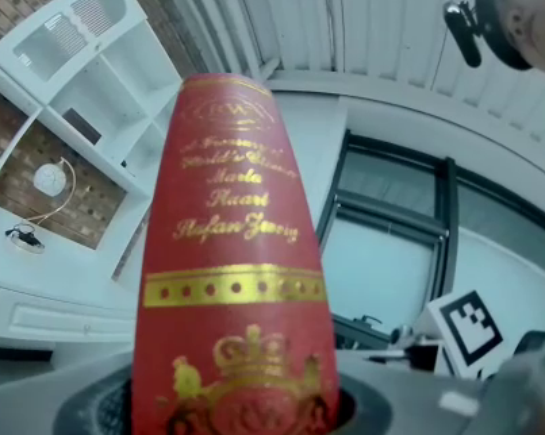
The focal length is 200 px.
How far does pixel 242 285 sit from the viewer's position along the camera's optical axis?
0.062 metres

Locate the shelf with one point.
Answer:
(43,104)

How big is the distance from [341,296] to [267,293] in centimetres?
137.8

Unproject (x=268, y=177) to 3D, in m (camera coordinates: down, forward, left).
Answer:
(-0.017, 0.087, 0.001)

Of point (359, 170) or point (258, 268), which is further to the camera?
point (359, 170)

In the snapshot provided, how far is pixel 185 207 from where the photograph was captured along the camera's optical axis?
73mm

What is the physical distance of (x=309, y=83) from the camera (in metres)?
1.622

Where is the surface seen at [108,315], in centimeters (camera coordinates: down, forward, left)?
(34.1, 51.2, 56.5)

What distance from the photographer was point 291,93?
1.793 m

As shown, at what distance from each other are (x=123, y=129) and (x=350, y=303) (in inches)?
66.87

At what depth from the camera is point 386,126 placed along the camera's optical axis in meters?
1.628

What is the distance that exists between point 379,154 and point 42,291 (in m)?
2.299

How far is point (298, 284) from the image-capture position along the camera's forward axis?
7.0cm

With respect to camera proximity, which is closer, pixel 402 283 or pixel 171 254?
pixel 171 254

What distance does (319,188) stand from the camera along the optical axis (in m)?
1.248

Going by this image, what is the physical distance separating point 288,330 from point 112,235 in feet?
4.146

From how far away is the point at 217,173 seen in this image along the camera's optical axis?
0.080m

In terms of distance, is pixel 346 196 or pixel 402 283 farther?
pixel 346 196
